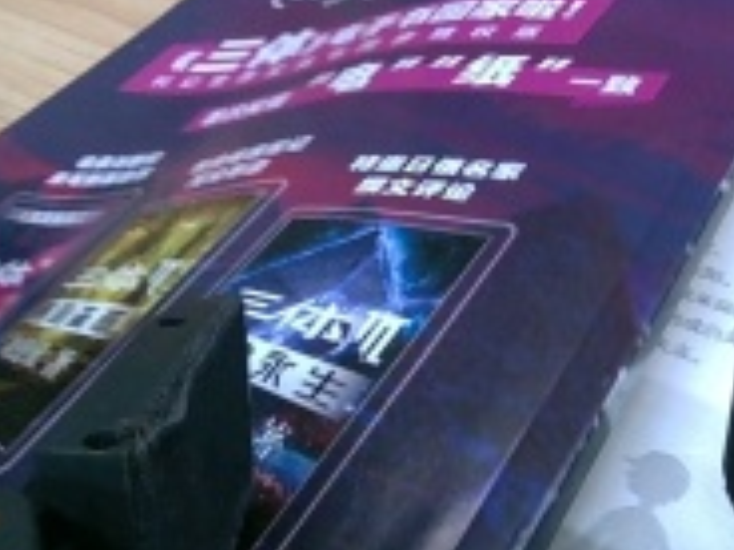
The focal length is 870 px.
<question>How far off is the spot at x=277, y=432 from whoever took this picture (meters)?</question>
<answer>Somewhere near 0.124 meters.</answer>
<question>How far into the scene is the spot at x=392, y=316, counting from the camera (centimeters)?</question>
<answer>The depth is 13.4 centimeters.</answer>
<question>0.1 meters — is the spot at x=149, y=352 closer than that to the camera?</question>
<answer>yes</answer>
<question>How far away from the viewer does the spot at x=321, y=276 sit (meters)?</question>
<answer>0.143 meters from the camera.</answer>
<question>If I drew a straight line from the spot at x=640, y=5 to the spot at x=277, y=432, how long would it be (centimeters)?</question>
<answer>It's about 12.6 centimeters.</answer>
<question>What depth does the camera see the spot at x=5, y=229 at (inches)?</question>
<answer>About 7.4 inches from the camera.</answer>
